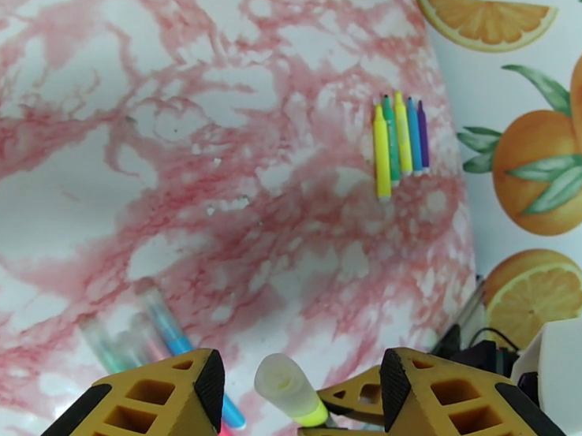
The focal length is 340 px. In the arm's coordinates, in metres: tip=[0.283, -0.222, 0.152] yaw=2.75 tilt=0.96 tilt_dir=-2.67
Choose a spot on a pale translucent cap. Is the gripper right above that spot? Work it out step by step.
Pale translucent cap: pixel (282, 383)
Where the gripper would land: (152, 306)
Offset right in the image ≈ 0.001 m
Offset up in the image ≈ -0.010 m
Image right, in the arm's axes = (cos(yaw), sin(yaw)) = (cos(2.75), sin(2.75)) = (-0.924, 0.382)
Image up, in the arm's axes = (-sin(yaw), cos(yaw)) = (-0.382, -0.924)
Move = offset right × image right + offset up × image up = 0.001 × (-0.924, 0.382) + (-0.010) × (-0.382, -0.924) = (0.003, 0.010) m
Goal = tip + move = (0.283, -0.222) + (0.003, 0.010) = (0.286, -0.212) m
Length of the move = √(0.003² + 0.010²) = 0.010 m
Lined up (within 0.02 m)? 0.010 < 0.02, so yes
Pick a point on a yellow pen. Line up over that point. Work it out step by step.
Yellow pen: pixel (401, 109)
Where the gripper would land: (152, 306)
Offset right in the image ≈ 0.305 m
Offset up in the image ≈ 0.236 m
Image right, in the arm's axes = (cos(yaw), sin(yaw)) = (cos(2.75), sin(2.75)) = (-0.924, 0.382)
Image up, in the arm's axes = (-sin(yaw), cos(yaw)) = (-0.382, -0.924)
Move = offset right × image right + offset up × image up = 0.305 × (-0.924, 0.382) + 0.236 × (-0.382, -0.924) = (-0.372, -0.102) m
Goal = tip + move = (0.283, -0.222) + (-0.372, -0.102) = (-0.089, -0.324) m
Length of the move = √((-0.372)² + (-0.102)²) = 0.386 m
Lined up before moving (within 0.02 m)? 0.386 ≥ 0.02, so no
